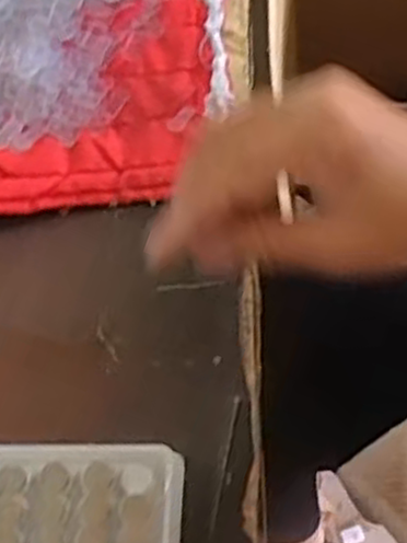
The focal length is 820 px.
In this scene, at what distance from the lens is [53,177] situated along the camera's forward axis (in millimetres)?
404

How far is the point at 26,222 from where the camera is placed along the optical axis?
0.41 m

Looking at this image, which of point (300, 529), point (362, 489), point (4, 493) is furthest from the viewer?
point (300, 529)

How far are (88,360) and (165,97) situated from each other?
0.14 m

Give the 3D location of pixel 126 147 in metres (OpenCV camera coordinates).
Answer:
(-0.037, -0.061, 0.407)

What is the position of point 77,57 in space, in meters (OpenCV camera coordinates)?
(-0.064, -0.111, 0.432)

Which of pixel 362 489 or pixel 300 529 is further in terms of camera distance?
pixel 300 529

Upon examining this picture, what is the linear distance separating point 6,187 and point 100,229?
0.05 metres

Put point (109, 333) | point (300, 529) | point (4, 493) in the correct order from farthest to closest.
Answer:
1. point (300, 529)
2. point (109, 333)
3. point (4, 493)

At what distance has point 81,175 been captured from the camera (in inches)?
15.91

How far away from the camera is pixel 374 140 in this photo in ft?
0.97

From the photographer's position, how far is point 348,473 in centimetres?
42.6

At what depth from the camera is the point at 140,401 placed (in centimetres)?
36.6

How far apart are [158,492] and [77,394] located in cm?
6.9

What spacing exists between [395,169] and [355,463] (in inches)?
7.45

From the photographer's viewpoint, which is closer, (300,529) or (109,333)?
(109,333)

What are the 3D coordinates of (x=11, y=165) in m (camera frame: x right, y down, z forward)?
(-0.092, -0.051, 0.409)

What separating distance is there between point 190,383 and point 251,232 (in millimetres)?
88

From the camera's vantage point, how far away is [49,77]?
0.43 metres

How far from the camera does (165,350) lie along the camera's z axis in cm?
37.4

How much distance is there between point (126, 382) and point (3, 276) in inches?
3.16

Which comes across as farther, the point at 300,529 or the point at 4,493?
the point at 300,529

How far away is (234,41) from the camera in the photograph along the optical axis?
1.424 feet
